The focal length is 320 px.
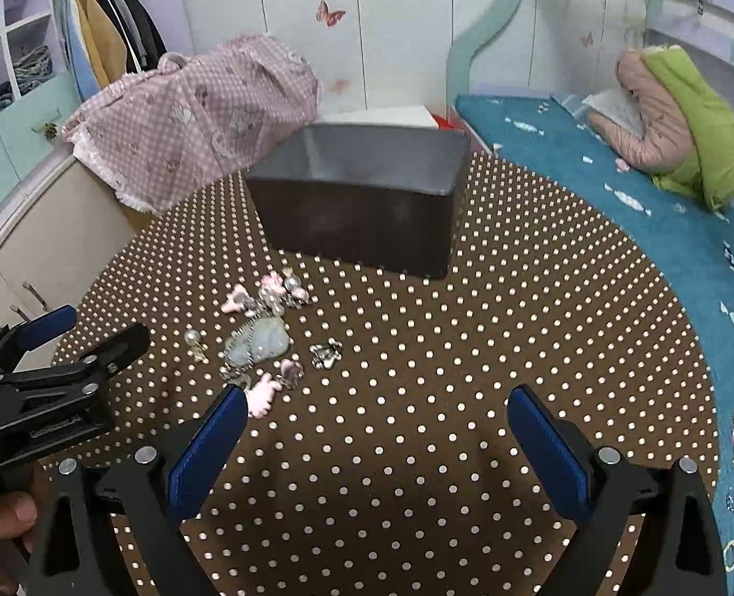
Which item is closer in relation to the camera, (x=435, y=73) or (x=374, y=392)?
(x=374, y=392)

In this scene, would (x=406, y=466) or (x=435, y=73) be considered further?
(x=435, y=73)

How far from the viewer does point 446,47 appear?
107.0 centimetres

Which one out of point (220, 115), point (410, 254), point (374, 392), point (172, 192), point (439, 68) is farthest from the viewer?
point (439, 68)

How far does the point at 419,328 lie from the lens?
19.0 centimetres

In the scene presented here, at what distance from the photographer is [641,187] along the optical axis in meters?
0.732

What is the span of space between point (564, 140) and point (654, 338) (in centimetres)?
110.7

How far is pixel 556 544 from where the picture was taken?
3.91 inches

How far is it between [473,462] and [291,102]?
1.174 m

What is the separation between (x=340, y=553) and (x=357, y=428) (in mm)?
65

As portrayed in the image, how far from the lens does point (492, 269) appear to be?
214 millimetres

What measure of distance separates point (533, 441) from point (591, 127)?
1.473 m

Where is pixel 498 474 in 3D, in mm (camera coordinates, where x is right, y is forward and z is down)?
(62, 130, 84)

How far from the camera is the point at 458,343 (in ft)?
0.590

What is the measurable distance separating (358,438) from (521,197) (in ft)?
0.802

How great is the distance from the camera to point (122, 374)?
0.186 m

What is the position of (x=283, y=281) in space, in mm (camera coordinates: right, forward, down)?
(-59, 225, -12)

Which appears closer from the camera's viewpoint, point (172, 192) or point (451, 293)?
point (451, 293)

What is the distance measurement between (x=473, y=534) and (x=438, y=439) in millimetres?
52

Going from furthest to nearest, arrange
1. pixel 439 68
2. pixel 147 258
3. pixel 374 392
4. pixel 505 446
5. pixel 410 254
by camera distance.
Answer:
pixel 439 68
pixel 147 258
pixel 410 254
pixel 374 392
pixel 505 446

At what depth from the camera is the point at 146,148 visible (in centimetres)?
64.7

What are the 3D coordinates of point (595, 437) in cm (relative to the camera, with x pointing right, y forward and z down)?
(12.0, 12.9, 7.4)

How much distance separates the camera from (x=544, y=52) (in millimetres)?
1014
